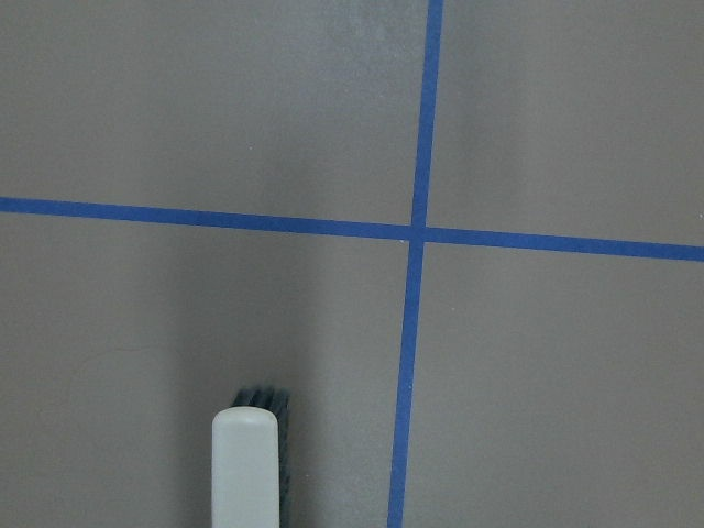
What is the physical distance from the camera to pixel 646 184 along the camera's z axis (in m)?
0.338

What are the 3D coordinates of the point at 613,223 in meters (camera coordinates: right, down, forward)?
(0.173, -0.026, 0.339)

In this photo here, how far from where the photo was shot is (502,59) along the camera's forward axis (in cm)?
34.0

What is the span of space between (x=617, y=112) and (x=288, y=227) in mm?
233

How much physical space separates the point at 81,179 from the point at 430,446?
0.976ft

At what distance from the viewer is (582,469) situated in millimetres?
339

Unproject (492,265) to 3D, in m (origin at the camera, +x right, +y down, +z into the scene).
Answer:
(0.093, 0.002, 0.341)

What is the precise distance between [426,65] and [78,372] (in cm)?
31.4

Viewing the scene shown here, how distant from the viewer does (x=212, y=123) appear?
0.345m

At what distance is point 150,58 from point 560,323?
33.0 cm

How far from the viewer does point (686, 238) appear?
338mm

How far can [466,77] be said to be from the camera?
1.118 ft

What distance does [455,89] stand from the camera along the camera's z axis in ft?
1.119

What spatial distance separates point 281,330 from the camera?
34.3 cm

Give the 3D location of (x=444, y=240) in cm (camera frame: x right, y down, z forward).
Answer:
(6.1, -1.5, 34.2)

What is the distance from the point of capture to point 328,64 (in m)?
0.343

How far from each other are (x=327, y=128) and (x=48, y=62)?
0.643 ft

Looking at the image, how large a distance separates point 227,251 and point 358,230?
90 mm
